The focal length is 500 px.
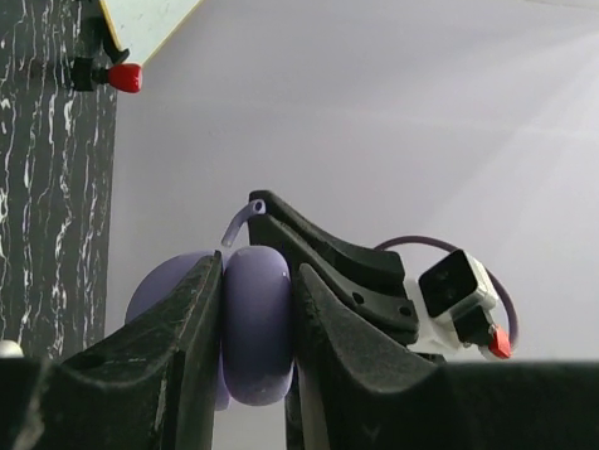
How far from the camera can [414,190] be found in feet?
2.901

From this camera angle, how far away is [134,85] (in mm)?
570

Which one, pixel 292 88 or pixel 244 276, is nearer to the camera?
pixel 244 276

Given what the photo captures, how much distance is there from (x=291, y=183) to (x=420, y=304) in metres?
0.543

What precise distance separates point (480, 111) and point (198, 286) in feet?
2.886

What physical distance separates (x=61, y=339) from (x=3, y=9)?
377mm

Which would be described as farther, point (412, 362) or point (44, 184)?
point (44, 184)

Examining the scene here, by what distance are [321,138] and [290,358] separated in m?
0.758

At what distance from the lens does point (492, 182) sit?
0.899m

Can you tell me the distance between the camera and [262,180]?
855mm

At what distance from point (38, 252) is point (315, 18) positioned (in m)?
0.617

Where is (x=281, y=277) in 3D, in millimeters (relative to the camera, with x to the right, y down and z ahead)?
(-5, 14, 134)

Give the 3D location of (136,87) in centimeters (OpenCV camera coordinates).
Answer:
(-19.7, -16.6, 57.5)

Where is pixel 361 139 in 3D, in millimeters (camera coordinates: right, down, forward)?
(108, -151, 872)

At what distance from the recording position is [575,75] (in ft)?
2.998

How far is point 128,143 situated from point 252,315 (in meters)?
0.770

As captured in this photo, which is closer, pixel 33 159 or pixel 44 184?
pixel 33 159

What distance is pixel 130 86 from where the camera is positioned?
57.2cm

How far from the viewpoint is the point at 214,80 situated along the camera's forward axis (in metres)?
0.841

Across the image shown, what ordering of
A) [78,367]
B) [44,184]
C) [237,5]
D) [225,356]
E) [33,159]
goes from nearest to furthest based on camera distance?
[78,367] → [225,356] → [33,159] → [44,184] → [237,5]

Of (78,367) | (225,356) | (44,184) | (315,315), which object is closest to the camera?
(78,367)

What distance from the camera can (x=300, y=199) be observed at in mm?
862

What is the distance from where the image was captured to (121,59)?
0.664 m
